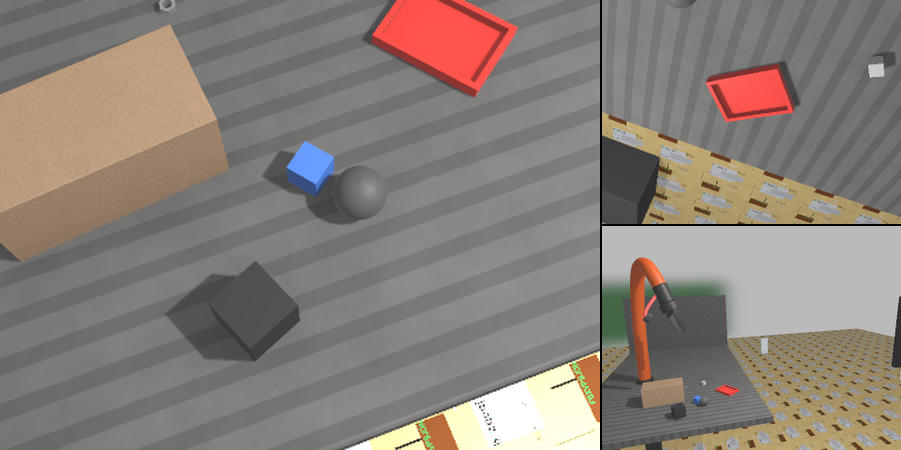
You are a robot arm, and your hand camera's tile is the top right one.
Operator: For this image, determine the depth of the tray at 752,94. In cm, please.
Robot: 47.5 cm.
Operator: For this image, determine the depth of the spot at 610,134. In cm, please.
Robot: 173.4 cm.
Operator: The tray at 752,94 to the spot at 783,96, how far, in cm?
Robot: 4.3 cm.
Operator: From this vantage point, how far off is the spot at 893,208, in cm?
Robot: 57.0 cm.
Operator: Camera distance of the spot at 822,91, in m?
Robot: 0.453 m.
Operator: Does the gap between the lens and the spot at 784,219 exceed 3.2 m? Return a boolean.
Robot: False
